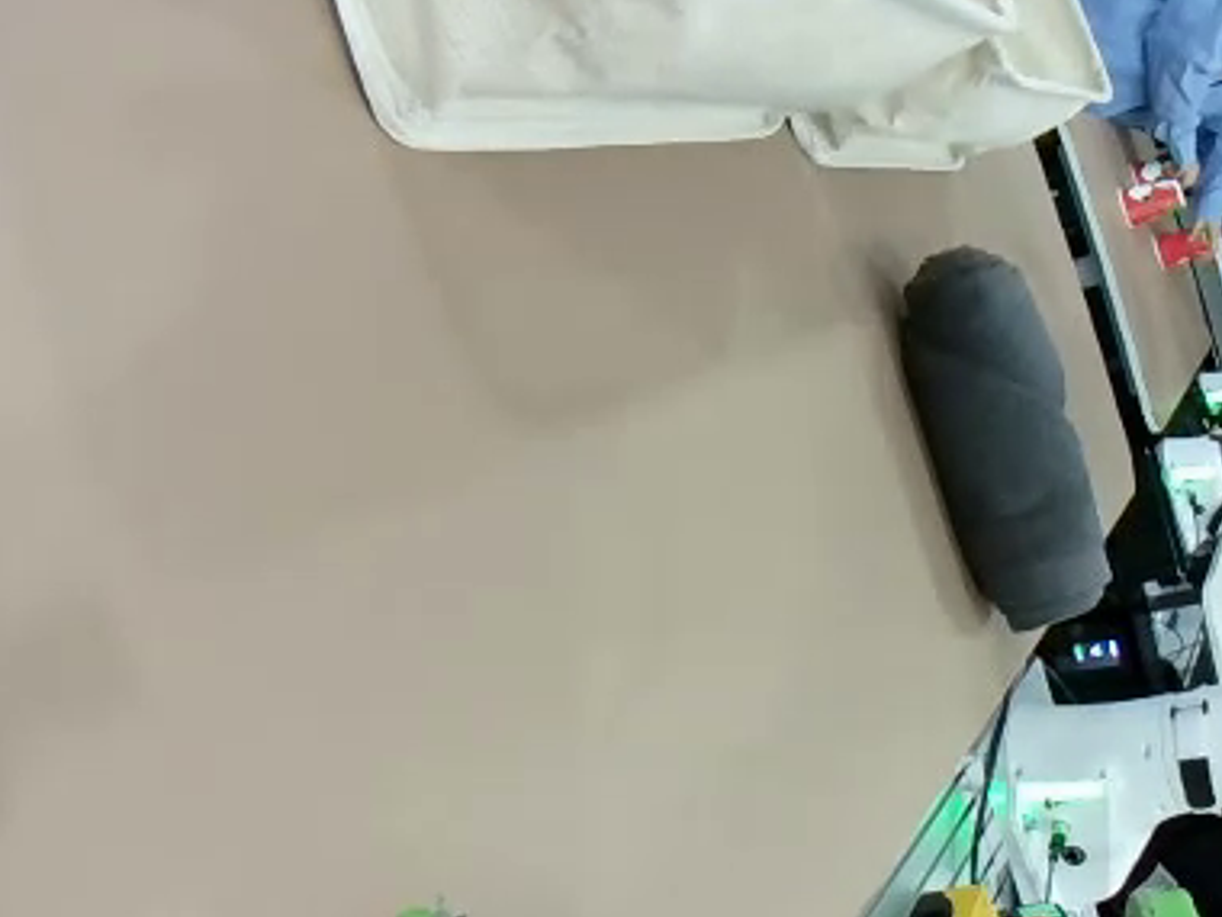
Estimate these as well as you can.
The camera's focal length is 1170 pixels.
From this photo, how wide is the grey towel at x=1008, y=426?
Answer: 8.0 centimeters wide.
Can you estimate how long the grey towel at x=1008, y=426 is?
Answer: It comes to about 21.5 centimeters.
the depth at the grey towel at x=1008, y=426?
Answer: The depth is 60.8 centimeters.
